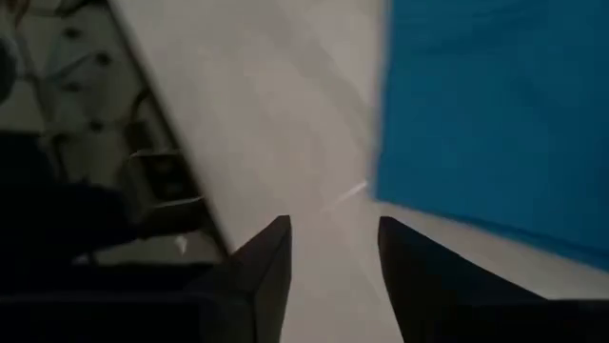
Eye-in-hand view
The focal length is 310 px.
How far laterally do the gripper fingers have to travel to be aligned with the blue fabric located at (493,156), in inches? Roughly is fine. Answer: The lateral shift required before the jaws line up with the blue fabric located at (493,156) is 3 inches to the right.
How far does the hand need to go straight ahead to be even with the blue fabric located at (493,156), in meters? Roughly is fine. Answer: The approach depth from the fingertips to the blue fabric located at (493,156) is about 0.05 meters.
